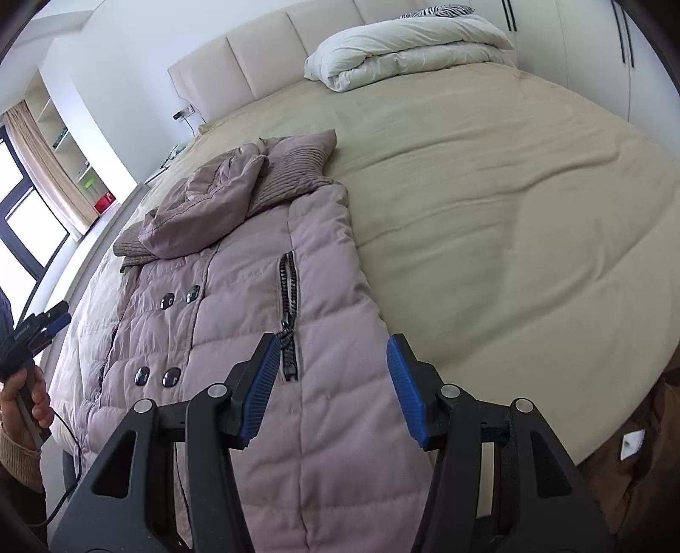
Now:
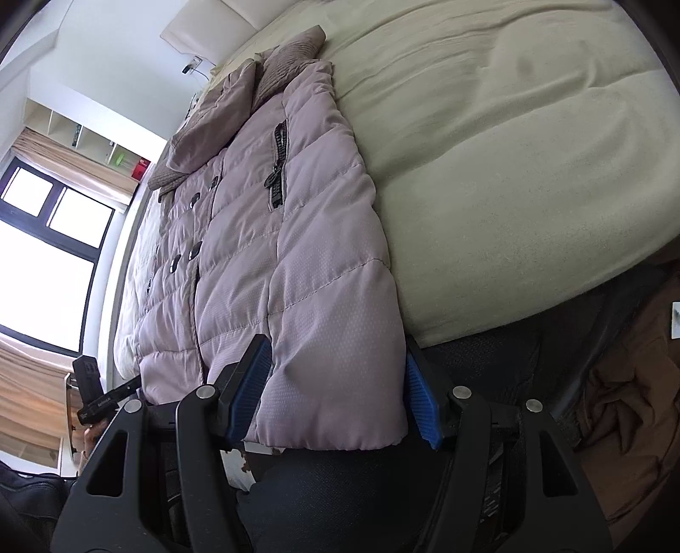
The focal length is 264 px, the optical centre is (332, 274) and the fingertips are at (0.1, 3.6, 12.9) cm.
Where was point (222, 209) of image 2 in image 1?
[209, 342]
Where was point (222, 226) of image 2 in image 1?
[212, 370]
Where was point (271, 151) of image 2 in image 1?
[274, 291]
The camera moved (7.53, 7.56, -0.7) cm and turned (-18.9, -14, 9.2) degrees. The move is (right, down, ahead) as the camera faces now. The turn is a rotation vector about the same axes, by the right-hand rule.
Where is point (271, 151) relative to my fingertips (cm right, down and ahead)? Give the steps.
Same point in image 1: (274, 291)
Lens distortion: too large to triangulate
Depth ≈ 27.1 cm
Right of the camera ≈ -6.9 cm
Down from the camera ≈ -13.9 cm
Offset = (right, down, depth) - fingertips = (-6.9, -13.9, 27.1) - (0.1, 3.6, 12.9) = (-7.0, -17.5, 14.2) cm
Would the fingertips close on that exact spot? no
